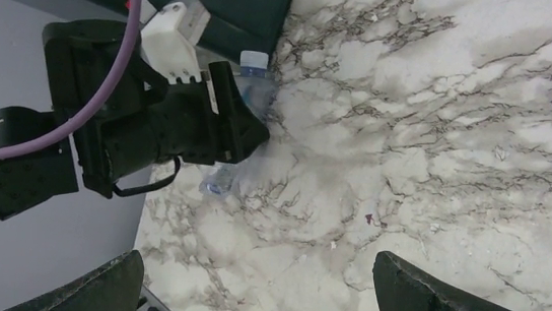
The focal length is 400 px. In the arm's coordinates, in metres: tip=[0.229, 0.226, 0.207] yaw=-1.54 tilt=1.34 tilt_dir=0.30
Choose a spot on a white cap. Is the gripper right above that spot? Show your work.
White cap: at (250, 59)
Where the gripper would land: (482, 299)
Gap right in the picture: about -0.181 m
Gap up in the picture: about 0.286 m
Picture right, in the arm's axes = (cos(yaw), sin(yaw)) = (cos(-1.54), sin(-1.54)) = (0.031, -1.000)
Picture up, in the arm's axes = (-sin(yaw), cos(yaw)) = (1.000, 0.031)
Move = gap right * picture right + gap up * picture up = -0.181 * (0.031, -1.000) + 0.286 * (1.000, 0.031) = (0.280, 0.190) m
New position = tip + move = (0.229, 0.226) + (0.280, 0.190) = (0.509, 0.416) m
Length of the move = sqrt(0.280^2 + 0.190^2) = 0.338 m
Lined up (within 0.02 m)? 0.338 >= 0.02, so no
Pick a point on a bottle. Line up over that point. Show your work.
Bottle: at (256, 84)
Where the gripper would land: (482, 299)
Gap right in the picture: about -0.191 m
Gap up in the picture: about 0.264 m
Picture right, in the arm's axes = (cos(yaw), sin(yaw)) = (cos(-1.54), sin(-1.54)) = (0.031, -1.000)
Picture up, in the arm's axes = (-sin(yaw), cos(yaw)) = (1.000, 0.031)
Move = gap right * picture right + gap up * picture up = -0.191 * (0.031, -1.000) + 0.264 * (1.000, 0.031) = (0.258, 0.199) m
New position = tip + move = (0.229, 0.226) + (0.258, 0.199) = (0.487, 0.425) m
Length of the move = sqrt(0.258^2 + 0.199^2) = 0.326 m
Lined up already (within 0.02 m)? 0.326 >= 0.02, so no
